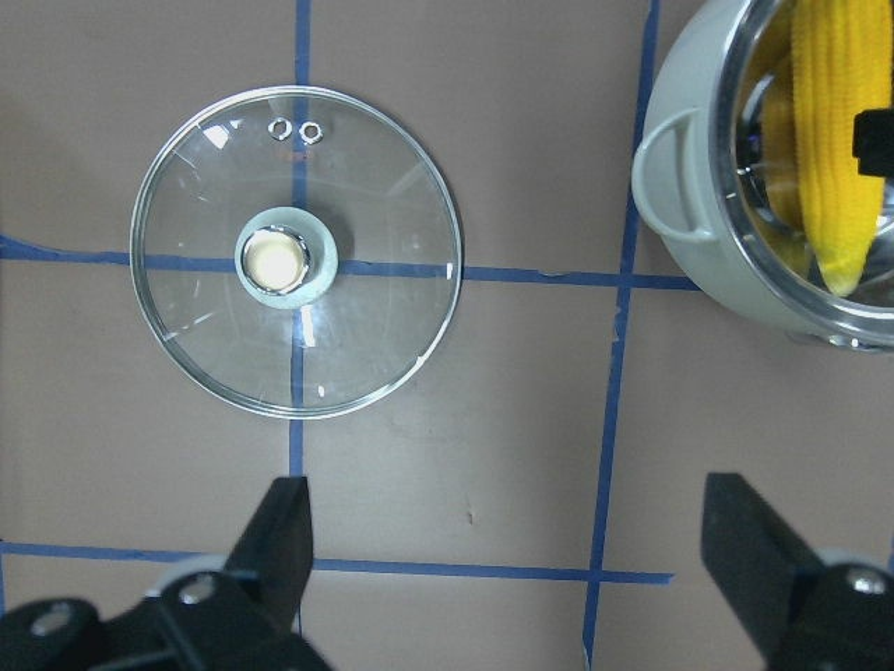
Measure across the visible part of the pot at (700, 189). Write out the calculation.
Physical size ≈ 20.0 cm
Opposite edges: (682, 32), (828, 342)
Apparent size = sqrt((828 - 682)^2 + (342 - 32)^2) = 343 px
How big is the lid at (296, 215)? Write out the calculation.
Physical size ≈ 23.9 cm
Opposite edges: (296, 87), (296, 417)
Apparent size = 417 - 87 = 330 px
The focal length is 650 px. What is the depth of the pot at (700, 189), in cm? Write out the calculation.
Depth = focal length * physical size / apparent size = 650 * 20.0 / 343 = 37.9 cm
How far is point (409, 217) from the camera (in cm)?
47.3
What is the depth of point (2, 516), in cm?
51.1
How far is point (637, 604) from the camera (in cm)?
52.5
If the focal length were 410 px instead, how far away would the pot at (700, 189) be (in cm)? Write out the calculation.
Depth = focal length * physical size / apparent size = 410 * 20.0 / 343 = 23.9 cm
